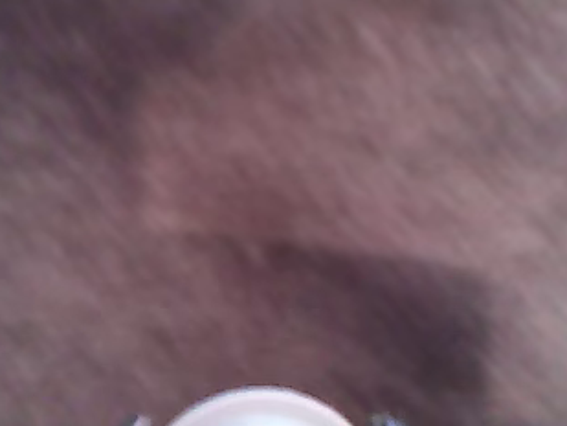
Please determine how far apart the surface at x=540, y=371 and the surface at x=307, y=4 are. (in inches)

3.0 inches

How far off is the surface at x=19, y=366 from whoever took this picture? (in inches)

5.4 inches

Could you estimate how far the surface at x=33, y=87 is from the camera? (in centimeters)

14.2 centimeters

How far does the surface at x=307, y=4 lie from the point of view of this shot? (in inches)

5.8 inches

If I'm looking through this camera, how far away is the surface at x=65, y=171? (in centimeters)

14.2 centimeters

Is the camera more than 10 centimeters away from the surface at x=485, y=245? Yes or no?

yes

